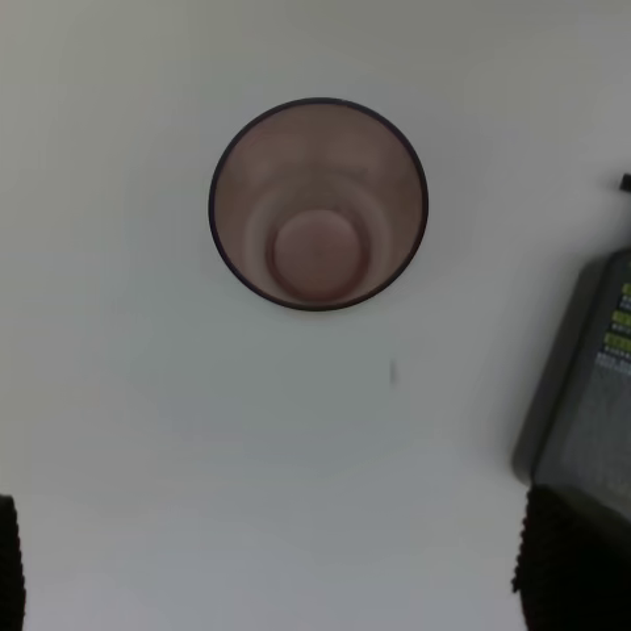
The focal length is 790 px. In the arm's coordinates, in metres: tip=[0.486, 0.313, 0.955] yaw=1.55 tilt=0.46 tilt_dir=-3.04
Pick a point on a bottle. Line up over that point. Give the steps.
Bottle: at (610, 381)
Where the gripper would land: (288, 416)
Error right in the image ≈ 0.122 m
Error up in the image ≈ 0.016 m
Image right, in the arm's axes = (cos(yaw), sin(yaw)) = (cos(1.55), sin(1.55)) = (0.021, 1.000)
Image up, in the arm's axes = (-sin(yaw), cos(yaw)) = (-1.000, 0.021)
Move = error right × image right + error up × image up = 0.122 × (0.021, 1.000) + 0.016 × (-1.000, 0.021) = (-0.013, 0.122) m
Target = tip + move = (0.486, 0.313) + (-0.013, 0.122) = (0.473, 0.435) m
Distance to move = √((-0.013)² + 0.122²) = 0.123 m
Already lined up (within 0.02 m)? 0.123 ≥ 0.02, so no
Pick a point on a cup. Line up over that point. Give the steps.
Cup: at (320, 203)
Where the gripper would land: (288, 416)
Error right in the image ≈ 0.015 m
Error up in the image ≈ 0.094 m
Image right, in the arm's axes = (cos(yaw), sin(yaw)) = (cos(1.55), sin(1.55)) = (0.021, 1.000)
Image up, in the arm's axes = (-sin(yaw), cos(yaw)) = (-1.000, 0.021)
Move = error right × image right + error up × image up = 0.015 × (0.021, 1.000) + 0.094 × (-1.000, 0.021) = (-0.094, 0.017) m
Target = tip + move = (0.486, 0.313) + (-0.094, 0.017) = (0.392, 0.330) m
Distance to move = √((-0.094)² + 0.017²) = 0.096 m
Already lined up (within 0.02 m)? 0.096 ≥ 0.02, so no
